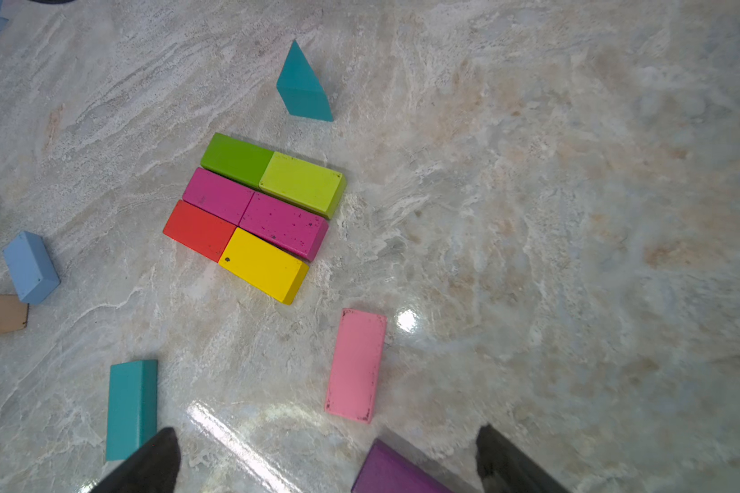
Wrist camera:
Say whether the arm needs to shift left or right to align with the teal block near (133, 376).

Left.

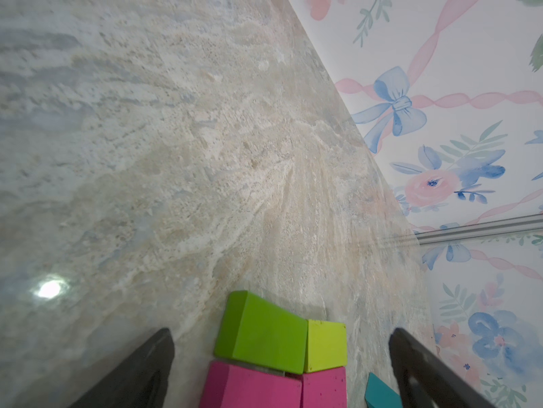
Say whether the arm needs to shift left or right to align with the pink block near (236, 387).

Left.

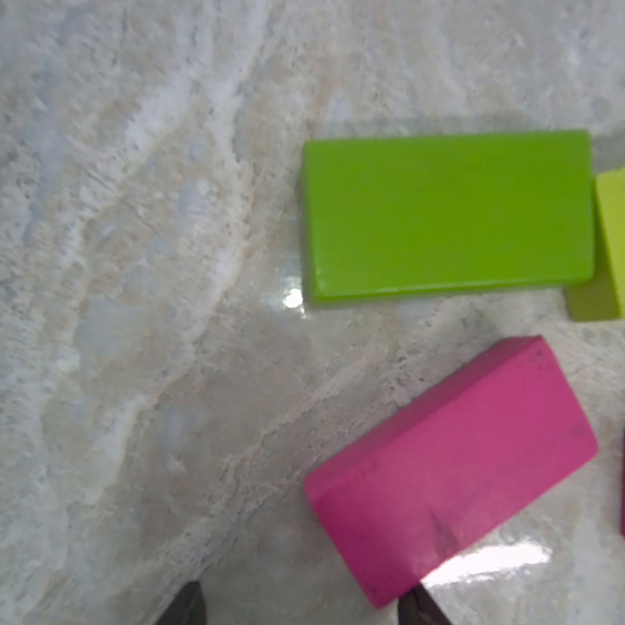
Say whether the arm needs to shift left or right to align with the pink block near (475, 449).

Right.

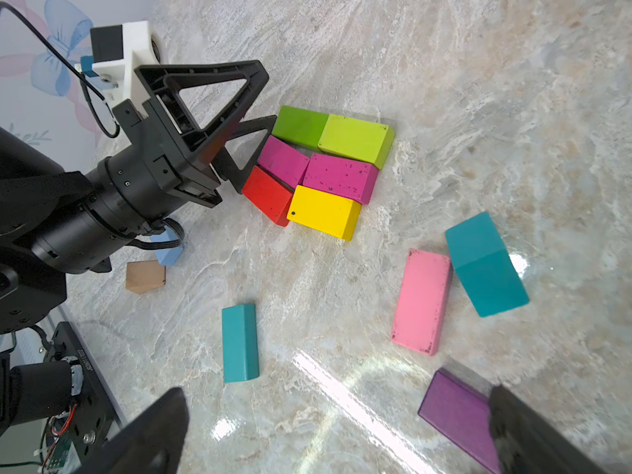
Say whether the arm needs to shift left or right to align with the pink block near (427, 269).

Right.

